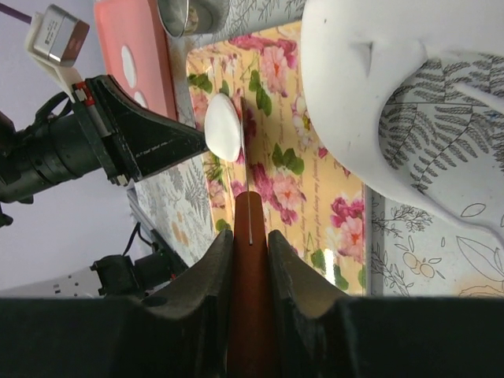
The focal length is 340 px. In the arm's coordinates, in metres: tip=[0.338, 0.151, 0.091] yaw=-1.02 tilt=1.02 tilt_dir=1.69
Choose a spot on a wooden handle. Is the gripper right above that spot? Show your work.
Wooden handle: pixel (254, 360)
Where the gripper would land: (254, 234)
Offset right in the image ≈ 0.056 m
Offset up in the image ≈ 0.009 m (as if seen from straight overhead; perspective puts the point's pixel below the landing spot)
Image right, in the arm's axes = (cos(yaw), sin(yaw)) = (cos(-1.02), sin(-1.02)) = (0.523, -0.852)
Image up, in the arm's axes = (-sin(yaw), cos(yaw)) = (0.852, 0.523)
Move = offset right × image right + offset up × image up = 0.056 × (0.523, -0.852) + 0.009 × (0.852, 0.523) = (0.037, -0.043) m
Target = tip + move = (0.338, 0.151) + (0.037, -0.043) = (0.375, 0.108) m
Length of the move = √(0.037² + (-0.043)²) = 0.057 m
Lined up (within 0.02 m)? 0.057 ≥ 0.02, so no
